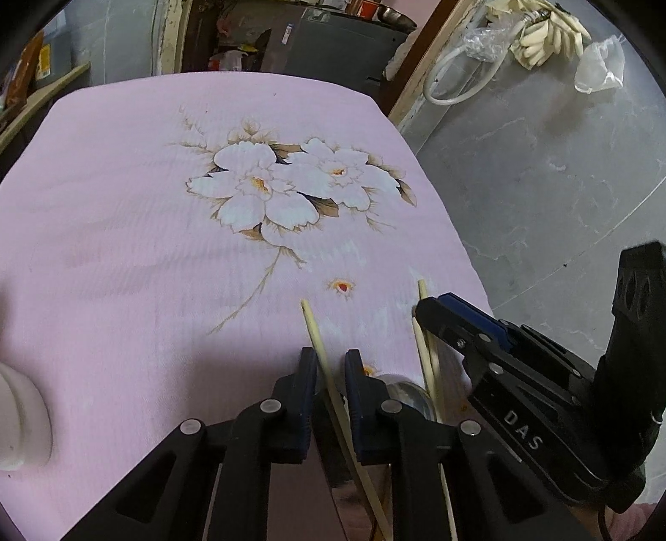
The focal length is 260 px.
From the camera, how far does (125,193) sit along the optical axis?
13.0 cm

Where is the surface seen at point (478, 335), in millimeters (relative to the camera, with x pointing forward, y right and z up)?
(113, 73, -31)

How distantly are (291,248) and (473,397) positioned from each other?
0.405 feet

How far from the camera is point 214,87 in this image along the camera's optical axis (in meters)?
0.225

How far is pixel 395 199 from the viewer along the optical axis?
0.215m

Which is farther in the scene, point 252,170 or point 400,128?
point 400,128

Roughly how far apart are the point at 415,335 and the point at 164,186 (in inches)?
7.52

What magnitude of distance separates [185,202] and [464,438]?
0.608ft

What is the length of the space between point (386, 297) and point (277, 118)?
0.207 metres

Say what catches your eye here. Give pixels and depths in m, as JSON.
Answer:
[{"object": "tabletop", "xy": [122, 249], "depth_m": 0.113}]

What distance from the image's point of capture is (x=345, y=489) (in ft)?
0.295

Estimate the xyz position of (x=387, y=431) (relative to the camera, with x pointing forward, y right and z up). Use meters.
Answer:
(0.066, 0.017, -0.048)

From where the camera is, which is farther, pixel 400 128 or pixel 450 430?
pixel 400 128

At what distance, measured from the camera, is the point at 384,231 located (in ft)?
0.613

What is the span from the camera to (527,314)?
1.642 feet

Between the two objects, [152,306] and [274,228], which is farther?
[274,228]

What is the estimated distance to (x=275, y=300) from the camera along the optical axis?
13.0 centimetres

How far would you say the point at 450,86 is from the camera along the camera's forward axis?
1.959 ft
